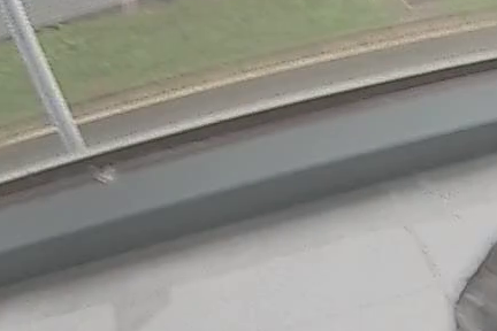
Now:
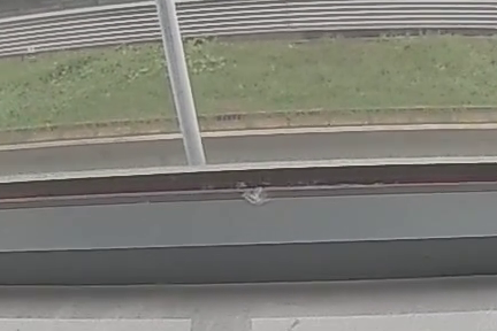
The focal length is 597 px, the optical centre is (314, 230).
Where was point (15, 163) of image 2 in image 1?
out of view
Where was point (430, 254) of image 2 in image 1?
[278, 190]
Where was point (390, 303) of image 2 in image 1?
[252, 242]
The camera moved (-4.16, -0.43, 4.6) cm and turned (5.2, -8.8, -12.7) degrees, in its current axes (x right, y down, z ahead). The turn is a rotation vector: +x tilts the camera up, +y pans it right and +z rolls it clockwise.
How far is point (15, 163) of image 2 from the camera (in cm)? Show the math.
Match in image 1: out of view, so can't triangulate
Depth: about 51.7 cm
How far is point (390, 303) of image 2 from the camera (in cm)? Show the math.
Match in image 1: (252, 242)
Lens distortion: small
Without the rotation = (252, 242) rotated by (-5.2, 8.8, 12.7) degrees = (336, 292)
Shift in x = 336 - 390 = -54 px
Pixels from centre = 336 - 314 = 22 px
Depth = (focal length * move right - pixels from centre * move ahead) / shift = (597 * (-4.16) - 22 * 4.6) / (-54) = (-2483.52 - 101.2) / (-54) = -2584.72 / (-54) = 47.9 cm
